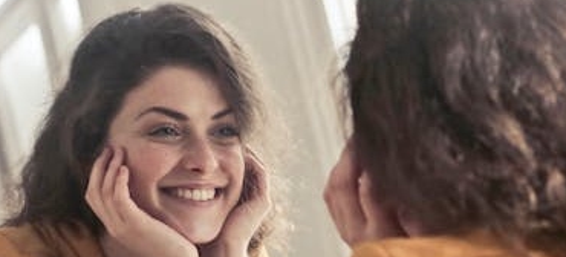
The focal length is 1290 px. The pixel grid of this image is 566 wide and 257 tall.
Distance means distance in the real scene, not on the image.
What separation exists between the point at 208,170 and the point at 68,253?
16 cm

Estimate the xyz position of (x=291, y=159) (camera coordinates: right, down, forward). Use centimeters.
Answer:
(1, 3, 138)

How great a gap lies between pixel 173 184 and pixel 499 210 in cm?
49

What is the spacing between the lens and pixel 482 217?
896mm

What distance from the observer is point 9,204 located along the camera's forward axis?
1279 mm

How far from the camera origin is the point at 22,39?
129cm

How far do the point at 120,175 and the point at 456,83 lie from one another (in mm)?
451

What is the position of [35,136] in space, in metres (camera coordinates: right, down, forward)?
(-0.25, 0.01, 1.29)

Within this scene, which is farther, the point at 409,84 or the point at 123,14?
the point at 123,14

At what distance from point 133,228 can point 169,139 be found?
98 millimetres

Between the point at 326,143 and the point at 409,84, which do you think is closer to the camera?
the point at 409,84

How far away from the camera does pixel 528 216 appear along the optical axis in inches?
34.9

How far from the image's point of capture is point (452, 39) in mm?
970

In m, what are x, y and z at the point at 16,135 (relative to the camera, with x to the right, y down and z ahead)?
(-0.27, 0.01, 1.28)

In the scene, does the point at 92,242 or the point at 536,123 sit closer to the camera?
the point at 536,123

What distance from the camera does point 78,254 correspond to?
128 cm

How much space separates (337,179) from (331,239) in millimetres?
275

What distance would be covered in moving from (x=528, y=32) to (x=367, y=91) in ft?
0.43

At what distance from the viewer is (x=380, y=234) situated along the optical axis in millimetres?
1052

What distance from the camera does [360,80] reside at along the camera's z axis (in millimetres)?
1033

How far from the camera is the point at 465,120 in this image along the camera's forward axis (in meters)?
0.95
